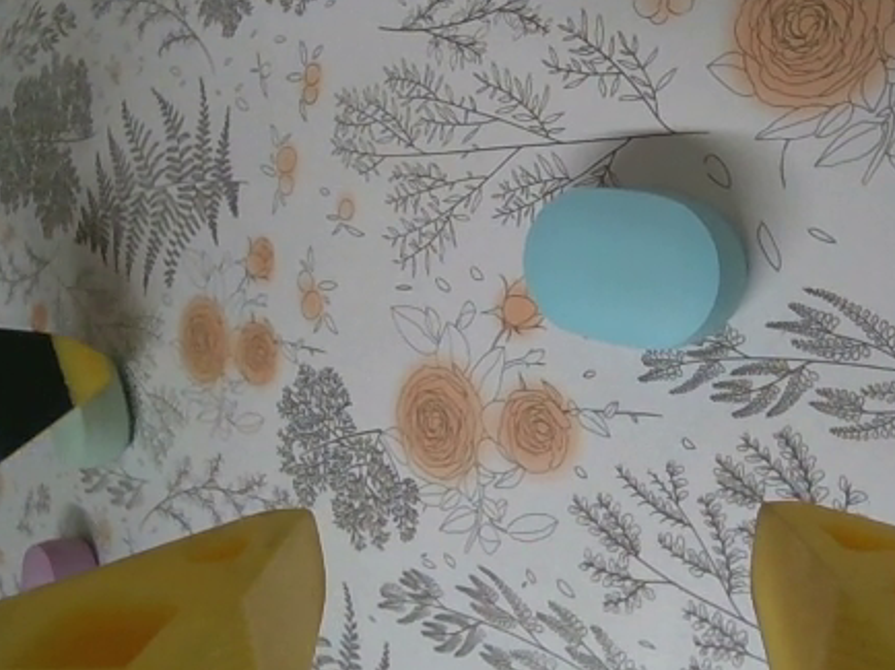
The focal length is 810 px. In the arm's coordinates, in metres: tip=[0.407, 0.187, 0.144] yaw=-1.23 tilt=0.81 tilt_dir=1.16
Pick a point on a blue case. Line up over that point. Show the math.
Blue case: at (636, 266)
Where the gripper would land: (855, 412)
Gap right in the picture ≈ -0.044 m
Gap up in the picture ≈ 0.037 m
Picture right, in the arm's axes = (cos(yaw), sin(yaw)) = (cos(-1.23), sin(-1.23)) = (0.334, -0.942)
Picture up, in the arm's axes = (-sin(yaw), cos(yaw)) = (0.942, 0.334)
Move = gap right × picture right + gap up × picture up = -0.044 × (0.334, -0.942) + 0.037 × (0.942, 0.334) = (0.020, 0.054) m
Target = tip + move = (0.407, 0.187) + (0.020, 0.054) = (0.427, 0.241) m
Distance to move = √(0.020² + 0.054²) = 0.058 m
Lined up before the move (within 0.02 m)? 0.058 ≥ 0.02, so no
